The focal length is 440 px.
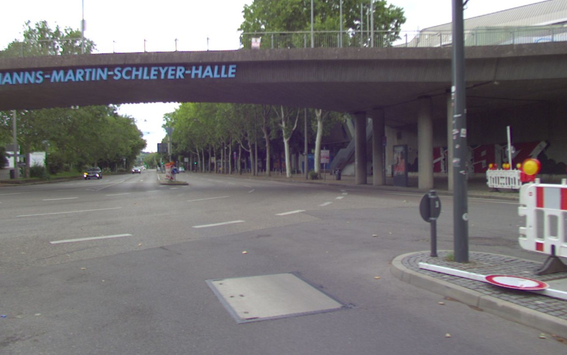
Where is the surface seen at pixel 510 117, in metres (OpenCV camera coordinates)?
(15.27, -3.91, 30.44)

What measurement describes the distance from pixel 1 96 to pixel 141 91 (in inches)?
322

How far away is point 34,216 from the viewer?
35.4 ft

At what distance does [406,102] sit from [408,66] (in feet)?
26.6

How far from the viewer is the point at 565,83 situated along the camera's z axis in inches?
901

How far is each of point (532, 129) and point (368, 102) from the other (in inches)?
412

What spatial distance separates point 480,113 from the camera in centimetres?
3304

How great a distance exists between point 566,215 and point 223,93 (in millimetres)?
18581

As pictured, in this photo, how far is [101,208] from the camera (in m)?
12.8

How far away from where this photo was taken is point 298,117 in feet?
176

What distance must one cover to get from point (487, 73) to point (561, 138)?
370 inches

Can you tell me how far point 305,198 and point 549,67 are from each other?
42.9 ft

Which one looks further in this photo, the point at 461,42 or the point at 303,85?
the point at 303,85

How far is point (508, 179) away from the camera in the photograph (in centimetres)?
2089

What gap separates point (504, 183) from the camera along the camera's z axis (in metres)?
21.0

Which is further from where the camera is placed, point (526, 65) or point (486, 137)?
point (486, 137)

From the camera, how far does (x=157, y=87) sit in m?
23.7

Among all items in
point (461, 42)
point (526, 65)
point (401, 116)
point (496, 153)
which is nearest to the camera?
point (461, 42)

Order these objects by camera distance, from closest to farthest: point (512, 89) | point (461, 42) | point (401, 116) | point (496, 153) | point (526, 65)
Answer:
point (461, 42) < point (526, 65) < point (512, 89) < point (496, 153) < point (401, 116)

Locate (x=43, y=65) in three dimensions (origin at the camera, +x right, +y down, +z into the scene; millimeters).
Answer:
(-11956, -5411, 21380)

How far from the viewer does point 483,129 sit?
32.9m

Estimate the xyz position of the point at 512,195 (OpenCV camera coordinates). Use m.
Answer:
(9.47, 0.72, 18.87)

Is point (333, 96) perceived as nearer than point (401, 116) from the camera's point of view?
Yes
